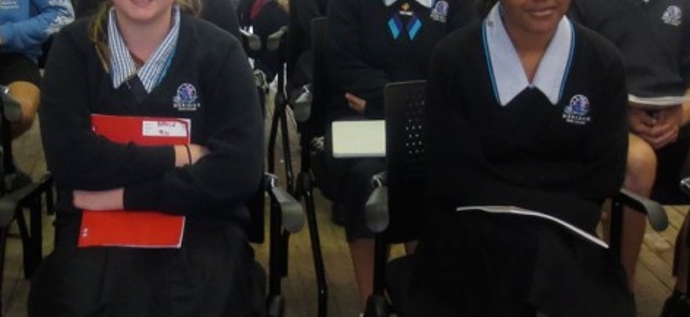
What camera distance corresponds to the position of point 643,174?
3.56 metres

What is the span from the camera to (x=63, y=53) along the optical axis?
276cm

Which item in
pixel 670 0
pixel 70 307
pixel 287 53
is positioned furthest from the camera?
pixel 287 53

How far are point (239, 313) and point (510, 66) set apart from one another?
82 centimetres

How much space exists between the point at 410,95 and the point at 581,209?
20.0 inches

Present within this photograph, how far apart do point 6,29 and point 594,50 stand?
92.8 inches

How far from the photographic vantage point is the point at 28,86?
13.9 ft

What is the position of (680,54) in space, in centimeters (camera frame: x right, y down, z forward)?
(102, -32, 385)

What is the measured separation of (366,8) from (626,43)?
79 centimetres

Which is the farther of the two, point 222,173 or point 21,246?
point 21,246

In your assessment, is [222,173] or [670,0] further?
[670,0]

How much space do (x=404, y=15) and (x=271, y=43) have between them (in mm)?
1330

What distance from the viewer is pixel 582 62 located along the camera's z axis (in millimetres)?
2766

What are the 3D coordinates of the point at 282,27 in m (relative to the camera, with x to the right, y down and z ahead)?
(-0.29, -0.62, 5.72)

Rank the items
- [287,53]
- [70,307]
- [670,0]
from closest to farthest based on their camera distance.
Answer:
[70,307] → [670,0] → [287,53]

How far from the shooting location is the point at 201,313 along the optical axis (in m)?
2.53

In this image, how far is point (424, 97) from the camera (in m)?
2.95

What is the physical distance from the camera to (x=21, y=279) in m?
4.03

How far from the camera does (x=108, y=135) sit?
108 inches

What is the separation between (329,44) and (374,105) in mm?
261

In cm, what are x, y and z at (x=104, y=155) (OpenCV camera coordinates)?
(-52, -1, 263)

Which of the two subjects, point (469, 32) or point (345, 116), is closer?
point (469, 32)

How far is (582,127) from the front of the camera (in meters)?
2.75
